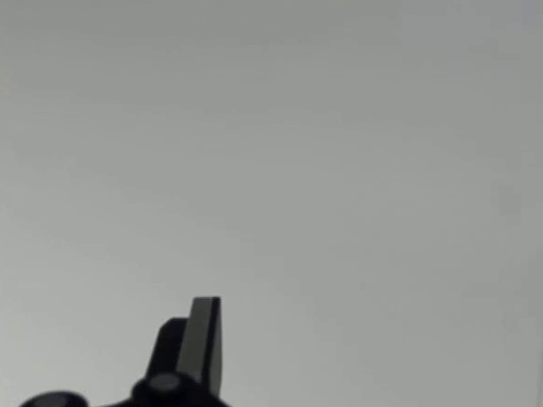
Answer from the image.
> From where this photo was taken, how far away is pixel (1, 400)?
~0.513 m
> Say the depth of pixel (104, 169).
~0.626 m
> Along the viewing direction, how far away is pixel (178, 129)?
~0.603 m
